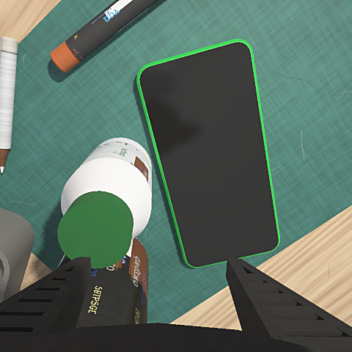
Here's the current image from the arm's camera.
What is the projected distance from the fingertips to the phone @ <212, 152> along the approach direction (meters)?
About 0.111 meters.
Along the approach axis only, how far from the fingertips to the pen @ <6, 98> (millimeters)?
Roughly 105 millimeters.
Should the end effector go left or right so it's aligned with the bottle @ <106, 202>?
Left, I think.
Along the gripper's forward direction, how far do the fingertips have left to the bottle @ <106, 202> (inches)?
0.8 inches.
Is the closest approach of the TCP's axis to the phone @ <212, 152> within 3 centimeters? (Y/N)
N.
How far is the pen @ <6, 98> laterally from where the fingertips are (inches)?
Just about 3.9 inches to the left.
